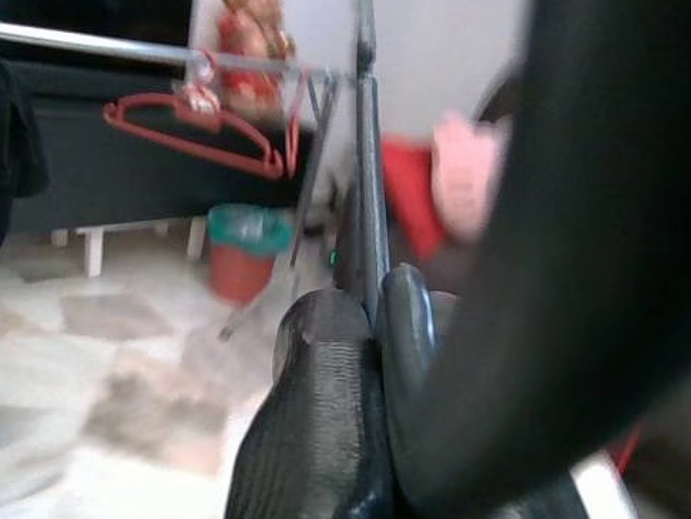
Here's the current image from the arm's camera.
Comparing how far the spot at pixel <596, 81> and the spot at pixel <413, 317> are from the camera, the farther is the spot at pixel <413, 317>.
Comparing the spot at pixel <2, 511> and the spot at pixel <593, 22>, the more distant object is the spot at pixel <2, 511>.
Going straight from the spot at pixel <600, 9> to the spot at pixel <413, 317> covers 40 millimetres.
